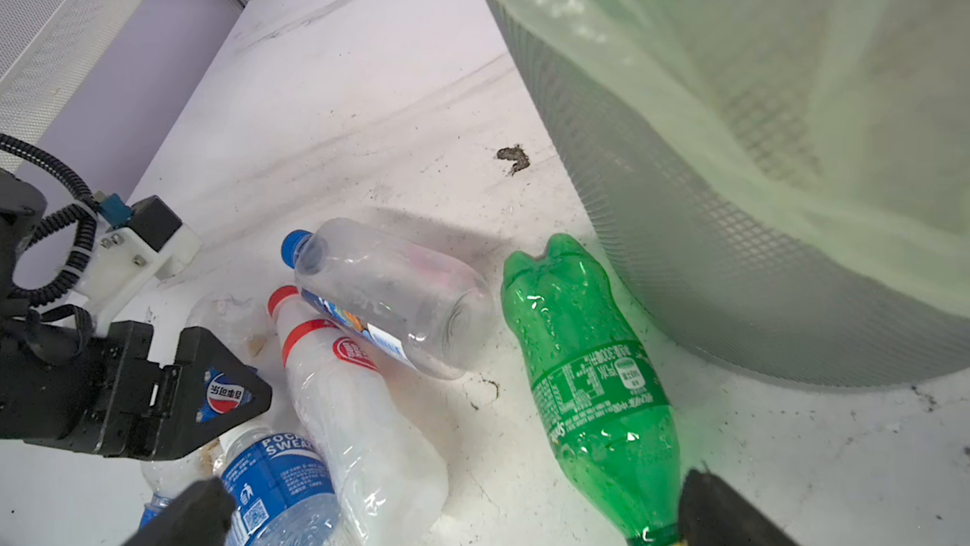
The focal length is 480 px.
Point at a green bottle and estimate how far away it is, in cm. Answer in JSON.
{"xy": [594, 390], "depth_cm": 21.7}
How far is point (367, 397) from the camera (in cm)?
27.3
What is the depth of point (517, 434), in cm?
28.2
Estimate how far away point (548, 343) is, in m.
0.24
